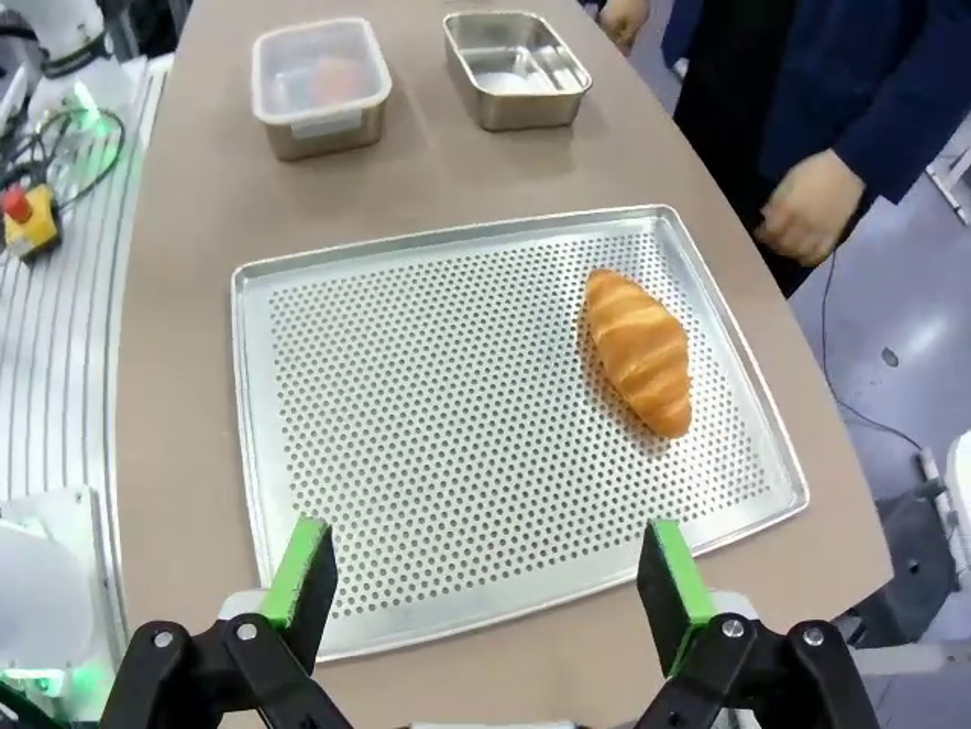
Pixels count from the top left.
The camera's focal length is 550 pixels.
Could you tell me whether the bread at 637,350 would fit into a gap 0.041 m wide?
nope
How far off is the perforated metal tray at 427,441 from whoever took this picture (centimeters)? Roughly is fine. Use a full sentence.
From where the picture was taken, the perforated metal tray at 427,441 is about 38 cm away.
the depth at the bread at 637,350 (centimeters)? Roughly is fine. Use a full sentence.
The range from the camera to the bread at 637,350 is 38 cm.
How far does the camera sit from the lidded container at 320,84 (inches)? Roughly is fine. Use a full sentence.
From the viewpoint of this photo, the lidded container at 320,84 is 19 in away.
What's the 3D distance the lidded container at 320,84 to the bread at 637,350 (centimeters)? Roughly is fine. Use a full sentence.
The actual distance between the lidded container at 320,84 and the bread at 637,350 is close to 41 cm.
